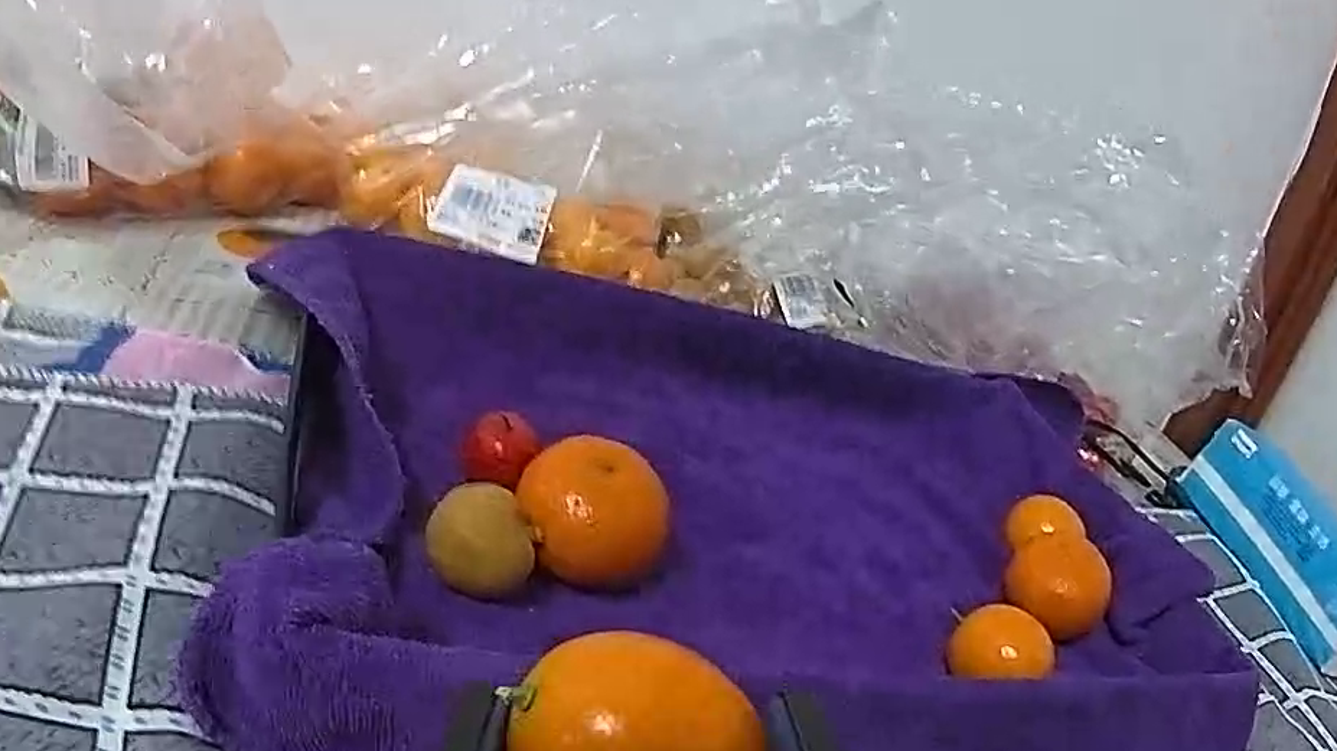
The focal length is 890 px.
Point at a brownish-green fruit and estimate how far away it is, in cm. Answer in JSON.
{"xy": [479, 542], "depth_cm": 20.7}
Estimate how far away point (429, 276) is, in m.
0.309
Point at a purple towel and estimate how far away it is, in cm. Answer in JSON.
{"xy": [796, 425], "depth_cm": 36.8}
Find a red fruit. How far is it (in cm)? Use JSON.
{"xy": [499, 444], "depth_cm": 24.7}
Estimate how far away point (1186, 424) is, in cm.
69.5
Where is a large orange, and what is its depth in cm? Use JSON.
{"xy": [636, 750], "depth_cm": 10.3}
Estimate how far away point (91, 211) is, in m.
0.315
